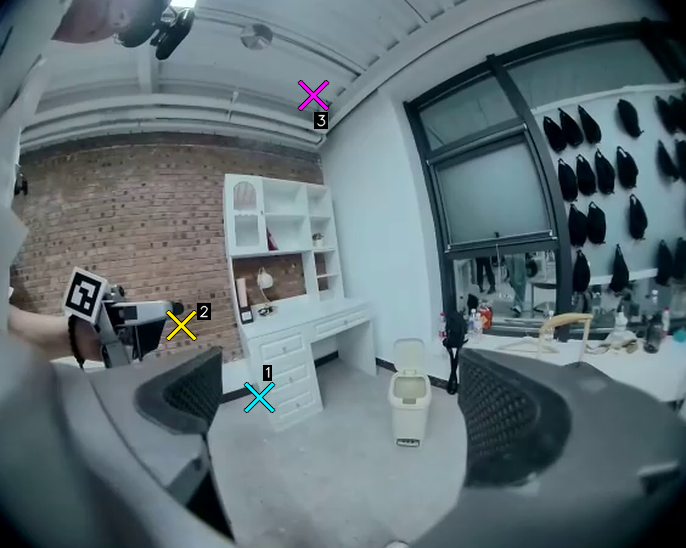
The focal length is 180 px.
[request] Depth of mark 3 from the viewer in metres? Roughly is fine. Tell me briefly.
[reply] The image puts mark 3 at a depth of 1.4 metres.
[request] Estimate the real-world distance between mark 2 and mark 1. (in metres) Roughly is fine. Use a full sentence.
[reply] The real-world distance between mark 2 and mark 1 is approximately 0.8 metres.
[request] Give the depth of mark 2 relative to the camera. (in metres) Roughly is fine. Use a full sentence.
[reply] From the viewpoint of this photo, mark 2 is 1.2 metres away.
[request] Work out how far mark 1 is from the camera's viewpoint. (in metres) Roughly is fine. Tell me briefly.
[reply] Mark 1 is at a depth of 1.1 metres.
